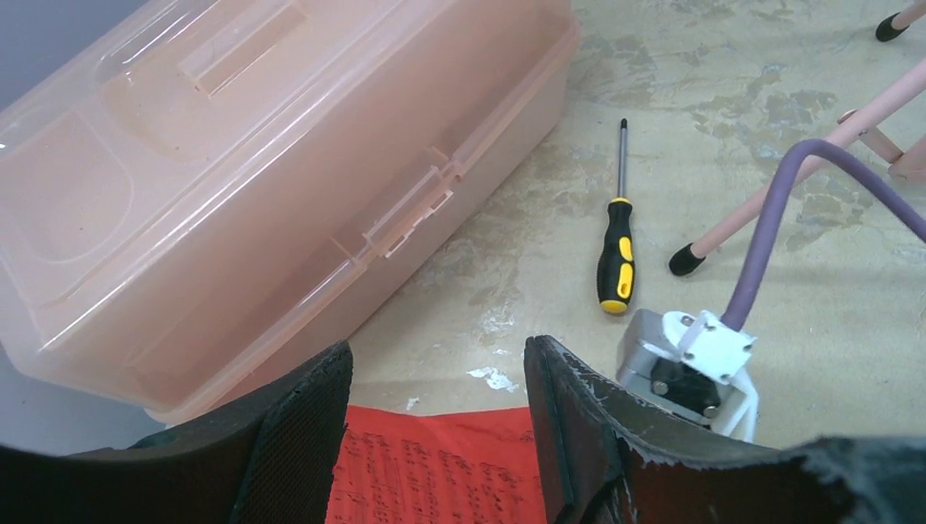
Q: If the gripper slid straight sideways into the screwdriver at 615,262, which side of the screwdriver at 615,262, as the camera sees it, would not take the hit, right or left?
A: Right
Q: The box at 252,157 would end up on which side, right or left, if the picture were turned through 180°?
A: Right
